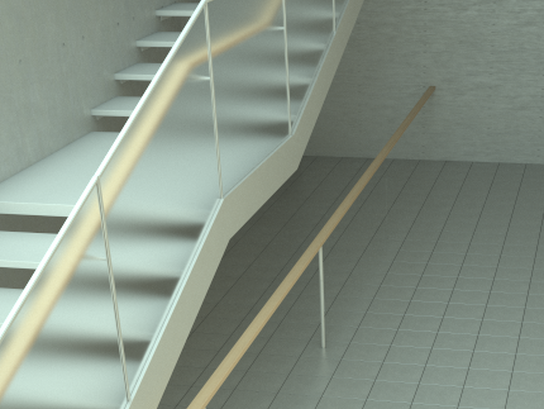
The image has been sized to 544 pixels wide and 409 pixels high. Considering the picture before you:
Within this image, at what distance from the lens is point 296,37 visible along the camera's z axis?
308 inches

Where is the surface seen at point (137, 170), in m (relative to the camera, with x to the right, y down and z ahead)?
(-0.60, -0.13, 5.16)

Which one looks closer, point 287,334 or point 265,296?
point 287,334

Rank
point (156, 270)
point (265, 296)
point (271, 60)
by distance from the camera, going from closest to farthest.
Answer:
point (156, 270)
point (271, 60)
point (265, 296)

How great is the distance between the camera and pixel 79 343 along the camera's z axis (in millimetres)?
4543

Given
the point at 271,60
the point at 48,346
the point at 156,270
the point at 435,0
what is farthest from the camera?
the point at 435,0

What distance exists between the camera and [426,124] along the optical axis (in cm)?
1363

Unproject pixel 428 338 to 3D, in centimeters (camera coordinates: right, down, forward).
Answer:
(122, 101, 845)

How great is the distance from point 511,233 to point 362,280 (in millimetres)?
1957

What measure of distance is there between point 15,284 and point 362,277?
360 centimetres

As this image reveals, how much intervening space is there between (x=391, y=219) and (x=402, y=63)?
271cm

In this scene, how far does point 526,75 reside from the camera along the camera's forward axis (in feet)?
43.2

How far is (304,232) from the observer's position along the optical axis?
11180mm

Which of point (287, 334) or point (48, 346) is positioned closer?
point (48, 346)

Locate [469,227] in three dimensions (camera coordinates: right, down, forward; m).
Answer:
(2.00, 0.22, 11.12)

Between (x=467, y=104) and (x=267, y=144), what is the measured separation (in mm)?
6711

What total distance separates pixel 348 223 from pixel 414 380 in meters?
3.83

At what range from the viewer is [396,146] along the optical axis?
13804 millimetres

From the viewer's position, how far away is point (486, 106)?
13379 mm

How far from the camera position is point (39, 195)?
6769 mm

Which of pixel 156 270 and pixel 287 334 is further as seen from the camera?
pixel 287 334

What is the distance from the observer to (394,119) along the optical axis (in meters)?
13.7

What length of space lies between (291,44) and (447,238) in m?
3.72
